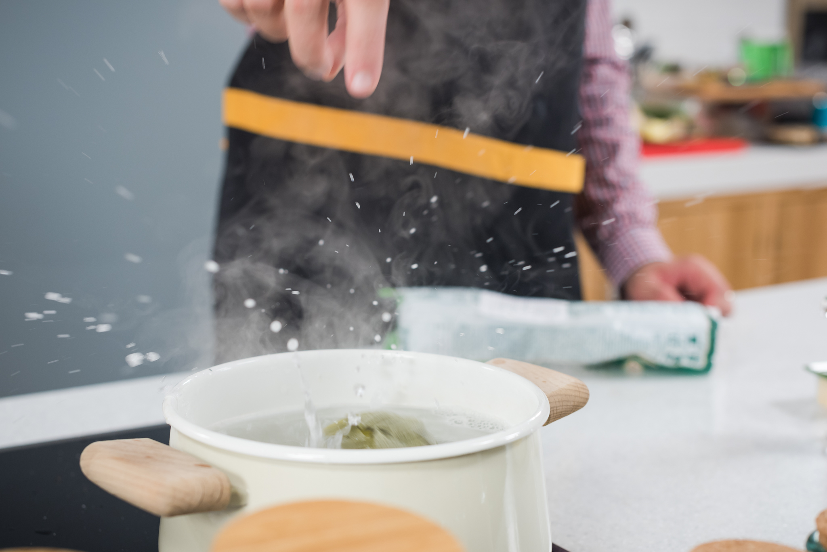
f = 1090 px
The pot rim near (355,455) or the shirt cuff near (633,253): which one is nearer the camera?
Looks like the pot rim.

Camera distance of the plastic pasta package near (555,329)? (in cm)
Approximately 88.4 cm.

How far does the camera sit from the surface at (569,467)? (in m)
It's about 0.752 m away.

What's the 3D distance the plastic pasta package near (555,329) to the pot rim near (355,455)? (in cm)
My estimate is 37.7 cm.

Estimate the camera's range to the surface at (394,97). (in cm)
The surface at (394,97) sits about 108.4 cm away.

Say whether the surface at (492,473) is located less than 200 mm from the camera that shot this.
Nope.

